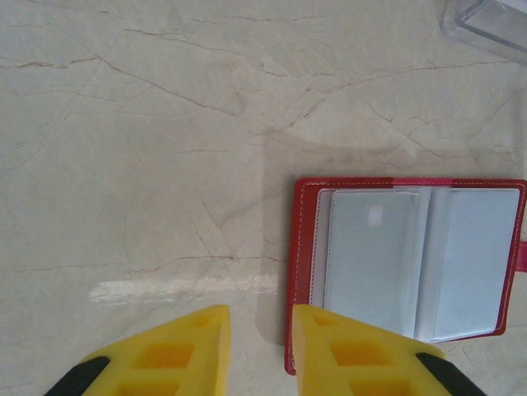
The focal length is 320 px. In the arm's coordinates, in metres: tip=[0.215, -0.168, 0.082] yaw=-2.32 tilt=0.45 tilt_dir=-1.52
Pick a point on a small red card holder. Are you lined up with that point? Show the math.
Small red card holder: pixel (308, 187)
Spot straight below the gripper: (216, 254)
Offset right in the picture ≈ 0.044 m
Offset up in the picture ≈ 0.031 m
Picture right, in the arm's axes = (cos(yaw), sin(yaw)) = (cos(-2.32), sin(-2.32)) = (-0.681, -0.732)
Picture up, in the arm's axes = (-sin(yaw), cos(yaw)) = (0.732, -0.681)
Move = offset right × picture right + offset up × picture up = 0.044 × (-0.681, -0.732) + 0.031 × (0.732, -0.681) = (-0.007, -0.053) m
Goal = tip + move = (0.215, -0.168) + (-0.007, -0.053) = (0.208, -0.221) m
Distance to move = √((-0.007)² + (-0.053)²) = 0.053 m
Lined up (within 0.02 m)? 0.053 ≥ 0.02, so no
